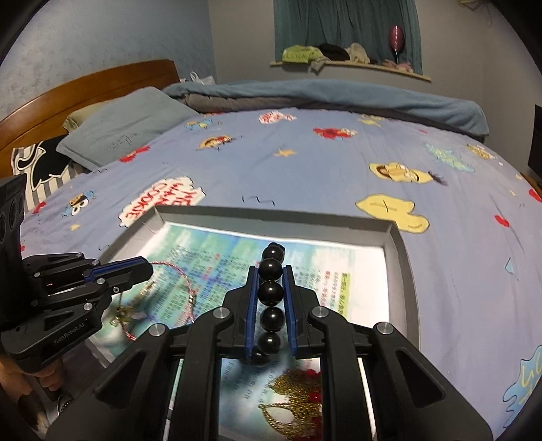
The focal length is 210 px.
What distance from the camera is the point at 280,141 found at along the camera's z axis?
1.659 ft

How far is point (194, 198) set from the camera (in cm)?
31.9

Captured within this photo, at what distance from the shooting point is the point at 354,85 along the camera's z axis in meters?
0.760

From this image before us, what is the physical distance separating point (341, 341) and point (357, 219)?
0.140 metres

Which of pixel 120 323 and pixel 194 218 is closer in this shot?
pixel 120 323

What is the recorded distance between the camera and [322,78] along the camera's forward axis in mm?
1643

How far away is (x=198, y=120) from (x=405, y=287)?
38.64 inches

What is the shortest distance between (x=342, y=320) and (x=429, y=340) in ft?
0.372

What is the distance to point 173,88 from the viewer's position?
3.402ft

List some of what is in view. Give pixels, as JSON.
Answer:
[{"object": "pink cord bracelet", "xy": [183, 282]}, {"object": "black bead bracelet", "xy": [270, 293]}]

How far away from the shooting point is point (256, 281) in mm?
103

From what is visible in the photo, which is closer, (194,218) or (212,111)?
(194,218)

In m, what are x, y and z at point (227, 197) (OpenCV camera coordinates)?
(-0.062, -0.037, 0.310)

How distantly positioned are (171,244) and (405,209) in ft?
1.001

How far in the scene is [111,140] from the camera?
59.4 cm

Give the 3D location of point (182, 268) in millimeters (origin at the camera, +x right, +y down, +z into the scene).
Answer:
(-92, 48, 204)

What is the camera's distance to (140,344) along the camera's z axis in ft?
0.176
